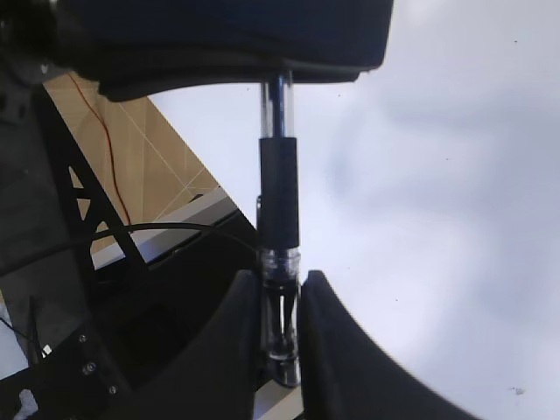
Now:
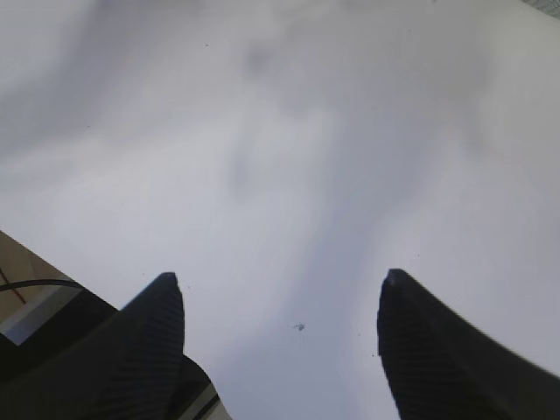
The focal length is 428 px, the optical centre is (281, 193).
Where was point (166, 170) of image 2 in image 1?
[414, 168]
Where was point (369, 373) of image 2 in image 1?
out of view
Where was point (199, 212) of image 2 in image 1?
[437, 225]
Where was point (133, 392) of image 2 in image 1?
on the gripper
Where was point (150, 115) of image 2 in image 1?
[416, 102]
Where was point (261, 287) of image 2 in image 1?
[485, 332]
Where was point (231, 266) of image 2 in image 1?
[456, 296]
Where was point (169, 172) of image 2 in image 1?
[416, 172]
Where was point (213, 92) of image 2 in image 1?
[505, 98]
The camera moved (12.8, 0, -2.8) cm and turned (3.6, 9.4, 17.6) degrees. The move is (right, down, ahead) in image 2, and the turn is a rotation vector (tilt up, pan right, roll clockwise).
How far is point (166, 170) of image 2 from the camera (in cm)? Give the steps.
Same point in image 1: (414, 168)
Lens distortion: small
With the camera's turn undone = (414, 168) rotated by (-3.6, -9.4, -17.6) degrees = (332, 168)
Disparity in x = 332 - 166 = 166 px
Pixels from centre = 332 - 281 = 51 px
Depth = (focal length · move right - pixels from centre · move ahead) / disparity = (428 · 12.8 - 51 · (-2.8)) / 166 = (5478.4 - (-142.8)) / 166 = 5621.2 / 166 = 33.9 cm
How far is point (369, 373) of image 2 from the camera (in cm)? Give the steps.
Same point in image 1: out of view, so can't triangulate
Estimated depth ≈ 31.8 cm
